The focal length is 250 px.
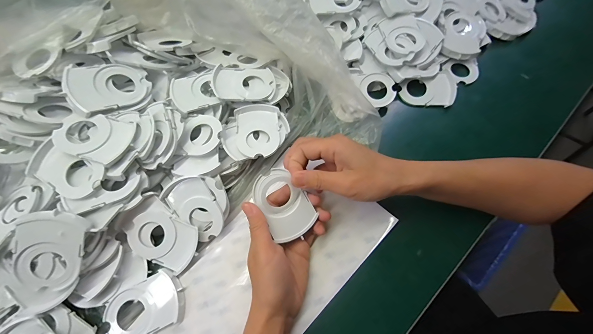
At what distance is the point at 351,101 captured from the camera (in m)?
0.34

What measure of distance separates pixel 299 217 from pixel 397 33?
0.988 ft

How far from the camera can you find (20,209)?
26.1 cm

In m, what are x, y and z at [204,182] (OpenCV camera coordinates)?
(-0.106, 0.018, 0.292)

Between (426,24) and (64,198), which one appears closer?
(64,198)

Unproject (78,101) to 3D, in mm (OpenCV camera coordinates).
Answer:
(-237, -71, 275)

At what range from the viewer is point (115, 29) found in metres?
0.33

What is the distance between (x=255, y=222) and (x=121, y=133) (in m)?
0.18

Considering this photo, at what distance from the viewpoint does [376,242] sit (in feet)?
0.98

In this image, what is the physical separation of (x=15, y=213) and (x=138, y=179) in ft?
0.39

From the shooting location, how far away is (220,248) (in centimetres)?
30.5

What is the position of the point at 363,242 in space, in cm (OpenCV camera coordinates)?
(8.1, 9.0, 30.2)

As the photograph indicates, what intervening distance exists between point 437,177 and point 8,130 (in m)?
0.45

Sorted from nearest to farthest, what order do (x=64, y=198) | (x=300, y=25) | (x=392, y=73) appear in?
1. (x=64, y=198)
2. (x=300, y=25)
3. (x=392, y=73)

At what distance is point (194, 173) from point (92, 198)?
10.3 centimetres

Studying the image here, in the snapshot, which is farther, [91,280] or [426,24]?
[426,24]

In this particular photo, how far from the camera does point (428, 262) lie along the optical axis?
29.9 centimetres

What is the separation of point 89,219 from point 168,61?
0.22 metres

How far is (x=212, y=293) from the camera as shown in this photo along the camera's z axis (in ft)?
0.94

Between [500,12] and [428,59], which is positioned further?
[500,12]

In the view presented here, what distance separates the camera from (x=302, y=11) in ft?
1.04

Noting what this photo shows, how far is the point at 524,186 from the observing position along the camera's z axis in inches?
10.61

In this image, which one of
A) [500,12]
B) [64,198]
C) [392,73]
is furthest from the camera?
[500,12]
